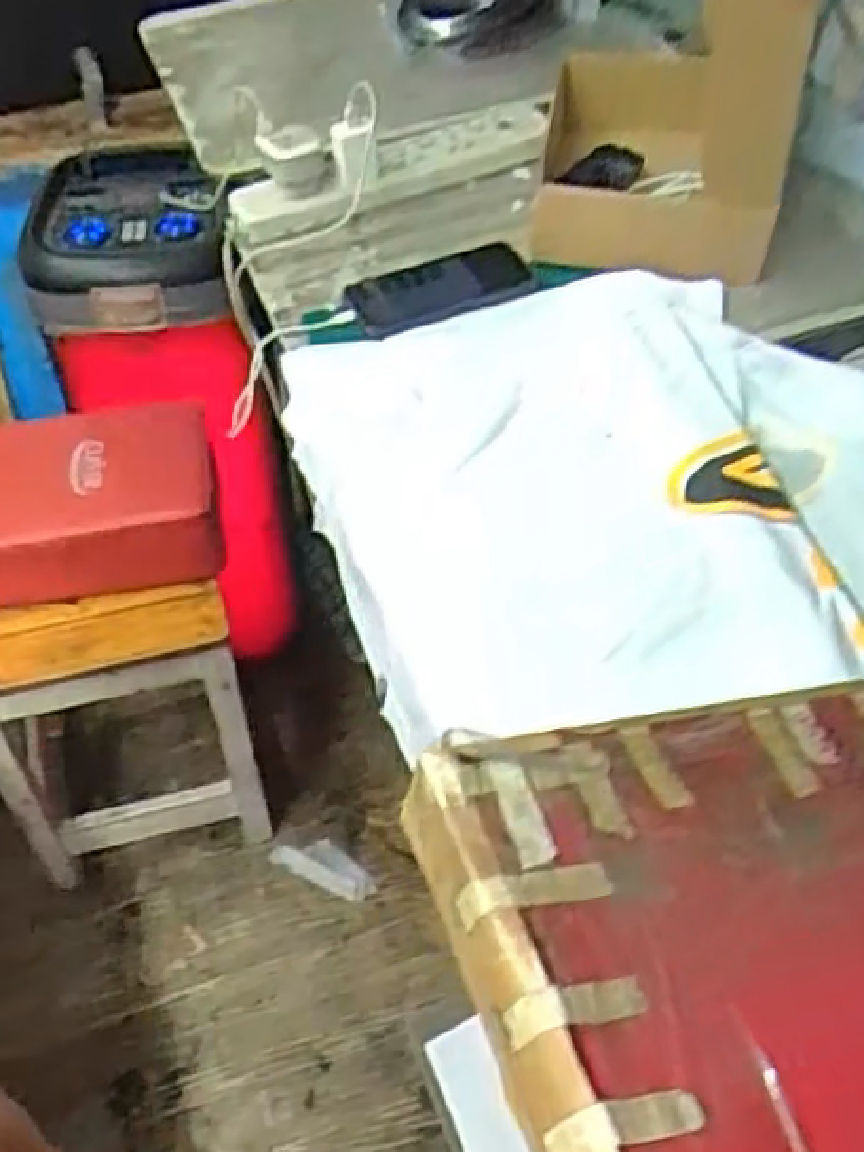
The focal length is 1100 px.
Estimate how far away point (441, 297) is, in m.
0.98
